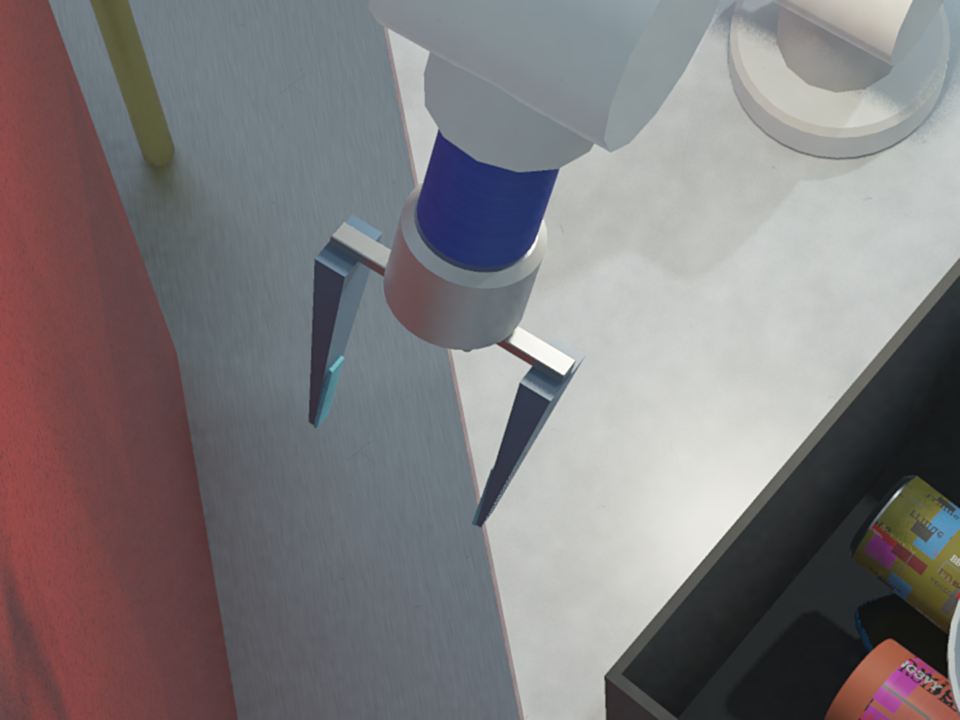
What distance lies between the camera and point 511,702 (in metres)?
2.66

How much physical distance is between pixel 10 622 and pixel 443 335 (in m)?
0.22

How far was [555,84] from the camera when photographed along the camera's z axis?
1185mm

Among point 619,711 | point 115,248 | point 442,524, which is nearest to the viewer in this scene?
point 619,711

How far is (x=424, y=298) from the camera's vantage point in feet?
4.37

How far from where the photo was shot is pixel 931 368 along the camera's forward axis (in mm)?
1713

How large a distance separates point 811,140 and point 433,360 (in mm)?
944

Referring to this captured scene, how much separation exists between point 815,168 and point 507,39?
2.322ft

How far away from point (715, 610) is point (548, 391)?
0.32 m

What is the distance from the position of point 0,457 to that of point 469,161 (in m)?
0.30

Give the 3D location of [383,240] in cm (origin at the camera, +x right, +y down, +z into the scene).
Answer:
(-8.0, -9.9, 280.0)

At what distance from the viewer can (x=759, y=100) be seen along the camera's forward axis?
184.9 centimetres

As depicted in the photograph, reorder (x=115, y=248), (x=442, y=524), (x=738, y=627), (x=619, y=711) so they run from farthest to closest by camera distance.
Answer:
(x=442, y=524) → (x=115, y=248) → (x=738, y=627) → (x=619, y=711)

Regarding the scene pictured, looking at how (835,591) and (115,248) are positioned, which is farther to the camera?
(115,248)

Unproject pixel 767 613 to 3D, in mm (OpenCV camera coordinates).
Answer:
(151, 133, 1778)

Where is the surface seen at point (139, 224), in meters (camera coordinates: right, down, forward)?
(-0.283, -0.113, 2.814)

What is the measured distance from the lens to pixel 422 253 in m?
1.32

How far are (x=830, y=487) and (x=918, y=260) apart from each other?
20.5 cm

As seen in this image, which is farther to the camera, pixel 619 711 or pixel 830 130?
pixel 830 130

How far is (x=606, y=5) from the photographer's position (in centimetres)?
116.6

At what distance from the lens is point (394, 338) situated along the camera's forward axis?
2.77 m

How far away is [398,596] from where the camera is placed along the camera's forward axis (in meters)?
2.69

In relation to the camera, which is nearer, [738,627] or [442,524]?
[738,627]
